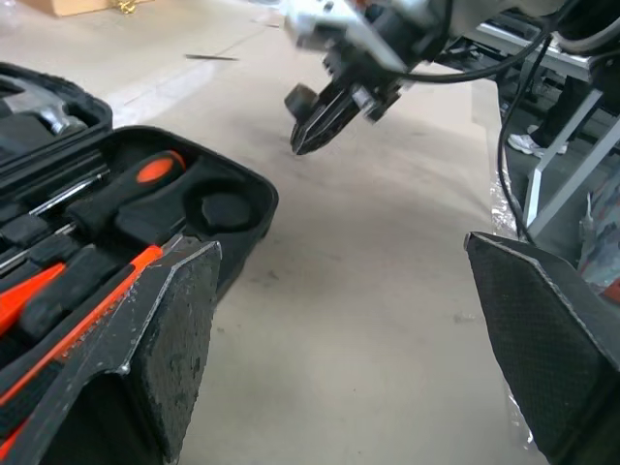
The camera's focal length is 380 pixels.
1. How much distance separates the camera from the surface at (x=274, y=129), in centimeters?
Maybe 35.7 centimeters.
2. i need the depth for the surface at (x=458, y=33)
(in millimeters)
245 millimeters or so.
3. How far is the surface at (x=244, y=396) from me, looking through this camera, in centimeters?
Looks like 17.9 centimeters.
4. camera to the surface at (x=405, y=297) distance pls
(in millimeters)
I'd estimate 245 millimeters.
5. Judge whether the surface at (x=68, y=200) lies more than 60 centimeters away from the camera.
no
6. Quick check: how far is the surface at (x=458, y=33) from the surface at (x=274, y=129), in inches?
Straight line: 6.8 inches.
